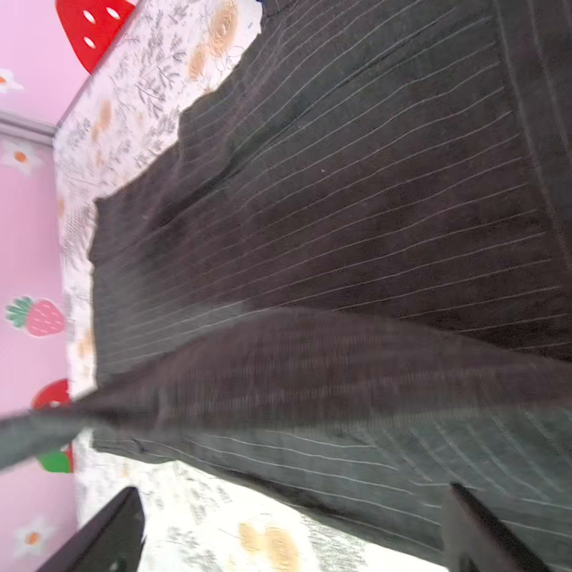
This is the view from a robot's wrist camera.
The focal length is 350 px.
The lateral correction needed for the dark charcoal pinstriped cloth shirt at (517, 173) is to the right.
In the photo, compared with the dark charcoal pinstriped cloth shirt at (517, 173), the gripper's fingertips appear lower.
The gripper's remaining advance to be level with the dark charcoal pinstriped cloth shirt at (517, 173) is 10.7 cm.
